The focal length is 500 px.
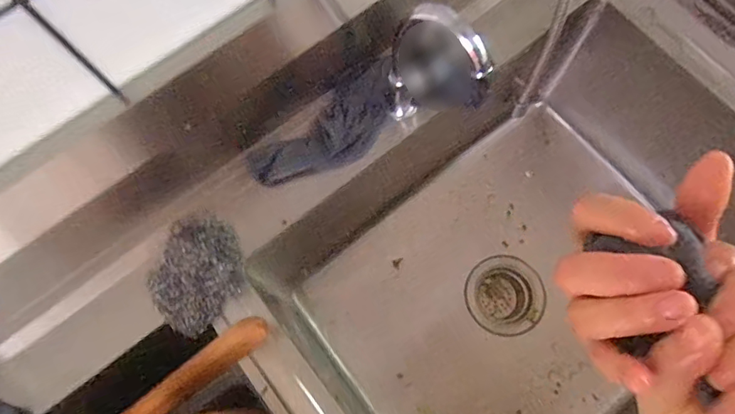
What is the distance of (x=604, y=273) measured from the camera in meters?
0.228

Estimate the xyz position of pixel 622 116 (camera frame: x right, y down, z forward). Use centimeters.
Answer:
(33.3, -11.8, 64.8)

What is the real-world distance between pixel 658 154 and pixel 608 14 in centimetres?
19.7

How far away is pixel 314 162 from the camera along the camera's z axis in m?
0.509

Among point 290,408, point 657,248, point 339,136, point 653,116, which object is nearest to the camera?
point 657,248

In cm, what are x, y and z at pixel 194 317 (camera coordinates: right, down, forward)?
(-16.2, 10.3, 46.2)

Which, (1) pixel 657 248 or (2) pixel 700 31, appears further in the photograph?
(2) pixel 700 31

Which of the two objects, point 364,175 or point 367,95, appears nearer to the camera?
point 367,95

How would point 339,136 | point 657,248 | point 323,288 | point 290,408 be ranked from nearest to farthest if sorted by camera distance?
point 657,248 → point 290,408 → point 339,136 → point 323,288

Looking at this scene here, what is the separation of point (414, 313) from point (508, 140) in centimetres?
29.5

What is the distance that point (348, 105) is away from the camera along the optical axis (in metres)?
0.505

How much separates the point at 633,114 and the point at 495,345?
0.357 m

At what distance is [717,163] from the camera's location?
9.16 inches

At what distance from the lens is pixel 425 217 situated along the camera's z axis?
73.5cm

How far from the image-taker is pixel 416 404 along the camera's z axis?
672mm

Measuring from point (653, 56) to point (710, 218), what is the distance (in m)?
0.387

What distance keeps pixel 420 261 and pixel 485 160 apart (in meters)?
0.181

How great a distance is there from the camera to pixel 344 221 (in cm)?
71.9

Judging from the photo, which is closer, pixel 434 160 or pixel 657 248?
pixel 657 248

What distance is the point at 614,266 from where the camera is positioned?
8.90 inches

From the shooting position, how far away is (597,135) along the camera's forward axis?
711mm

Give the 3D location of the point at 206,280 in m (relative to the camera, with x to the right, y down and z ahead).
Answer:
(-0.147, 0.067, 0.450)

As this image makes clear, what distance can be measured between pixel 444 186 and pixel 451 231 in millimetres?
68
